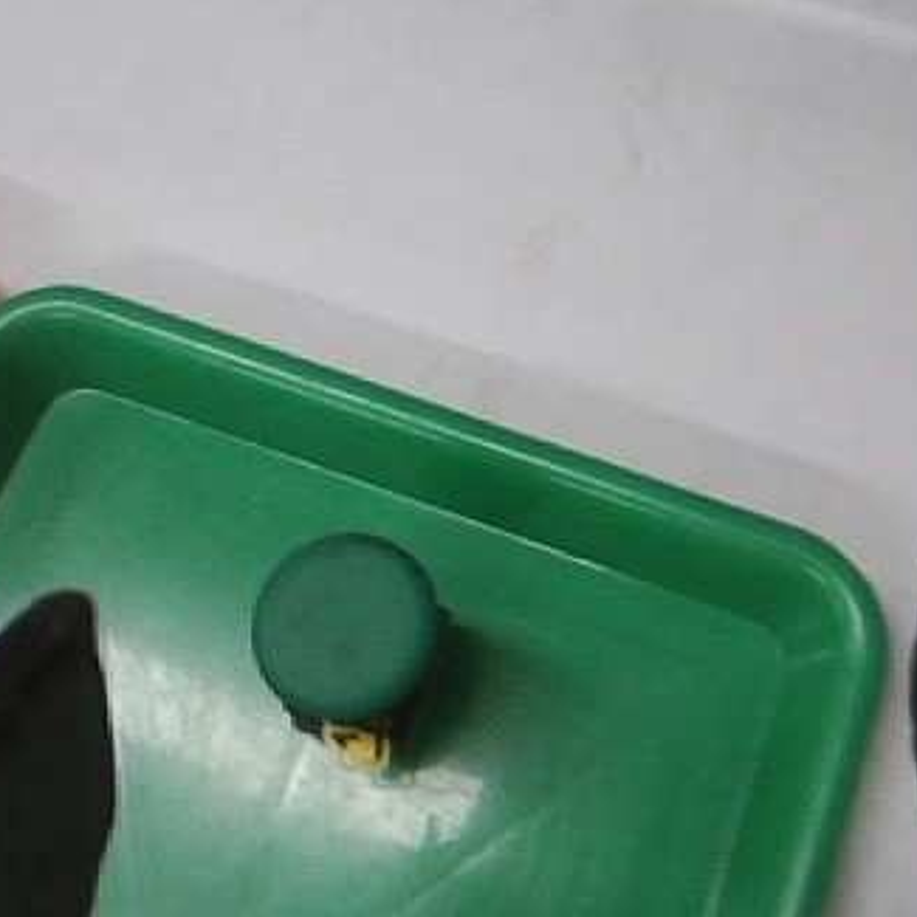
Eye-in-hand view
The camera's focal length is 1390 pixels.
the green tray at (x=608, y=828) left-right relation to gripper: Right.
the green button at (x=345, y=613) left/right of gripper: Left.
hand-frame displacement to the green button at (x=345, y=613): Left: 3.5 cm, down: 8.9 cm and forward: 14.5 cm.
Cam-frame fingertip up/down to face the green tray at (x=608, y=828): Down.
